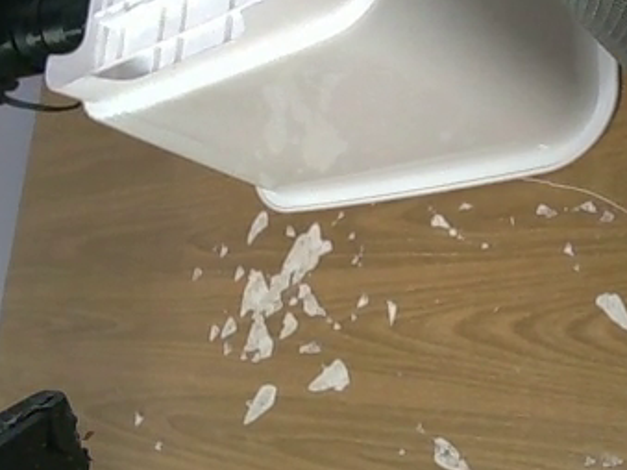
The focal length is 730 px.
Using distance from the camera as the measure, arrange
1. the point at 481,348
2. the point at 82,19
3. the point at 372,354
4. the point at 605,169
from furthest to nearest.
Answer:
the point at 82,19 > the point at 372,354 > the point at 481,348 > the point at 605,169

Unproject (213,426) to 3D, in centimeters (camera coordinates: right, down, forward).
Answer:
(-6.5, 12.9, 51.8)

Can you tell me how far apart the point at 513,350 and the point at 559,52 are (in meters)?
0.148

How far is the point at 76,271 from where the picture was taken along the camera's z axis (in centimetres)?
70.8

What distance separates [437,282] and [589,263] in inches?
3.60

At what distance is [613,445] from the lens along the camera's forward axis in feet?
1.019

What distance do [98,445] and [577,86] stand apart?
1.570 ft

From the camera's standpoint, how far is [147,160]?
25.66 inches

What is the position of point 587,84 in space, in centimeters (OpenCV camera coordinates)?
(13.3, -7.3, 33.5)

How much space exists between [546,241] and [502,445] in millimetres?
102

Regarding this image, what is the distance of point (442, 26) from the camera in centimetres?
27.8

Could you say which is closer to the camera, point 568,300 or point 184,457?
point 568,300

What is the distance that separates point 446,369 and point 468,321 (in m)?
0.028

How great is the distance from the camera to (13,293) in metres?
0.801

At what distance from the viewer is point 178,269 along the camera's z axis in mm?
584

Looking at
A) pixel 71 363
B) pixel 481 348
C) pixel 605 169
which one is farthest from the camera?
pixel 71 363

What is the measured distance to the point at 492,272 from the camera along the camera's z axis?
0.372 meters

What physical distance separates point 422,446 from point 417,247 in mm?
108

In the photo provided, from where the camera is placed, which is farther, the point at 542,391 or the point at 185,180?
the point at 185,180

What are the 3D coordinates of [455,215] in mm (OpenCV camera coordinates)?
(79, -11, 396)

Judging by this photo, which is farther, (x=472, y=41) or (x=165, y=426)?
(x=165, y=426)

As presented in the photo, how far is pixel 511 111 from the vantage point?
32.4cm

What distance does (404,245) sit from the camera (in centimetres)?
42.0
